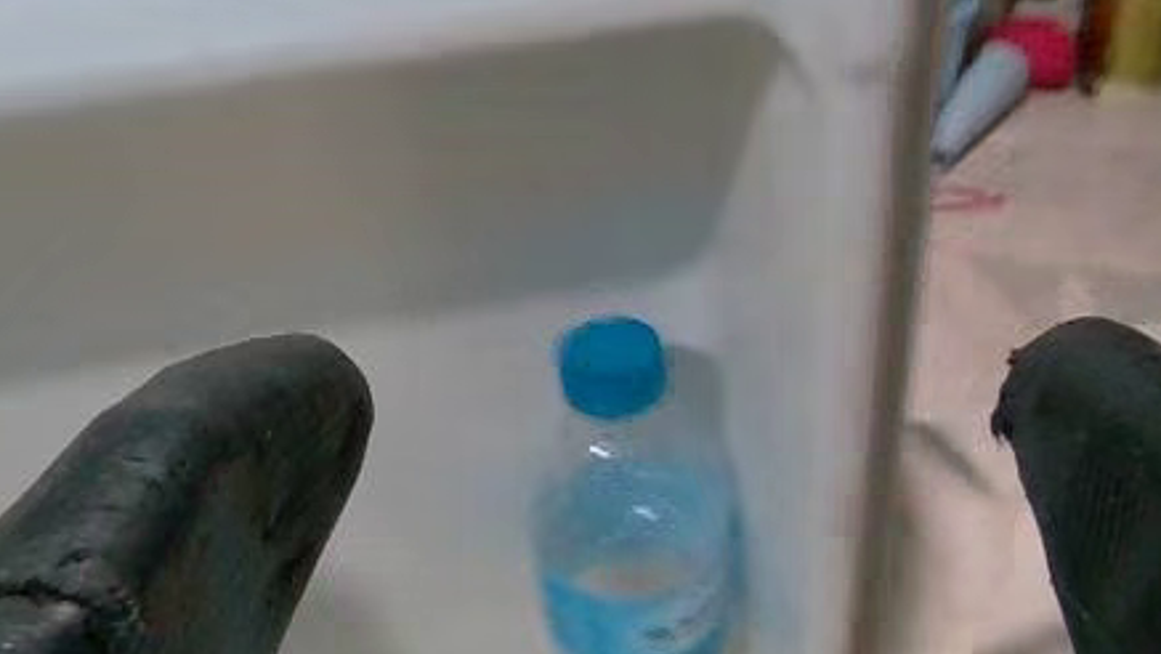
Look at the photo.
1. Determine whether the blue cap located at (609, 357) is narrower than 4.4 centimeters. True or false?
true
2. What's the range from the camera to the blue cap located at (609, 357) (centimeters)? Answer in a sentence.
It's 29.2 centimeters away.
